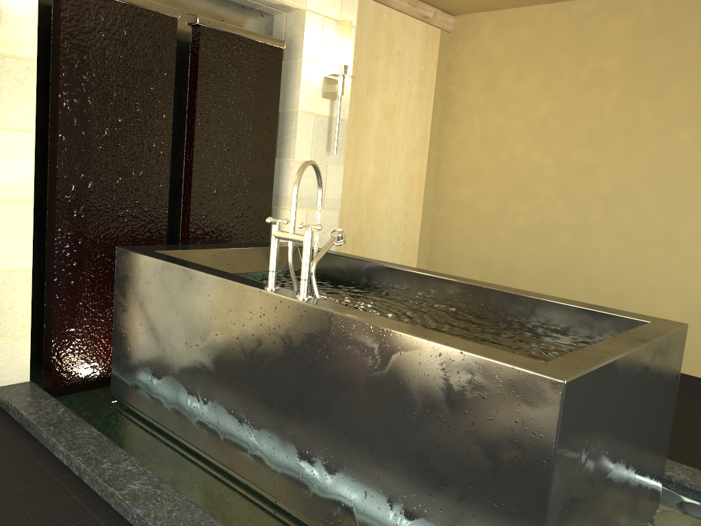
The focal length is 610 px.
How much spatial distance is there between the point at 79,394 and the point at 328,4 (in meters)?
2.72

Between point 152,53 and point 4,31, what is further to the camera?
point 152,53

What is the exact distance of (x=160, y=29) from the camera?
3080 millimetres

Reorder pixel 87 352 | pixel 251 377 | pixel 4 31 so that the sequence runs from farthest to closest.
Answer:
pixel 87 352 > pixel 4 31 > pixel 251 377

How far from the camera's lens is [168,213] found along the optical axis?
3593mm

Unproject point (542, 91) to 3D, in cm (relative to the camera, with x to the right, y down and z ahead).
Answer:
(155, -131, 489)

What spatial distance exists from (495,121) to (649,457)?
3.64m

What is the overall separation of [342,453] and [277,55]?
8.44 feet

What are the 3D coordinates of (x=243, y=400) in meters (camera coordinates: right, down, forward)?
(-0.39, 0.53, 2.19)

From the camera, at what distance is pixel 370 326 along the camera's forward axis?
1.77 m

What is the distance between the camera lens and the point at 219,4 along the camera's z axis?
3632 mm

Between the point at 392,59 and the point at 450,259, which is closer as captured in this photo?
the point at 392,59

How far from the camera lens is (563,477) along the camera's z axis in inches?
57.6

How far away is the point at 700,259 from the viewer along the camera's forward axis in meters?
4.17

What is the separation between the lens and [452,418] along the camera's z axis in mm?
1586

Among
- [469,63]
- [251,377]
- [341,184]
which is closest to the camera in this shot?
[251,377]

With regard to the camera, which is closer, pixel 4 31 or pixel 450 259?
pixel 4 31

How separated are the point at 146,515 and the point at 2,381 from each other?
1328 millimetres

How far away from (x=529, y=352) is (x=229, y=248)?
163cm

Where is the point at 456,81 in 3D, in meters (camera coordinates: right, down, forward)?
(0.95, -1.54, 5.43)

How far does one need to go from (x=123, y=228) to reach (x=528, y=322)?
6.64 ft

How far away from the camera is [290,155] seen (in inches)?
153

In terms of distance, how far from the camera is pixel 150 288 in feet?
8.50
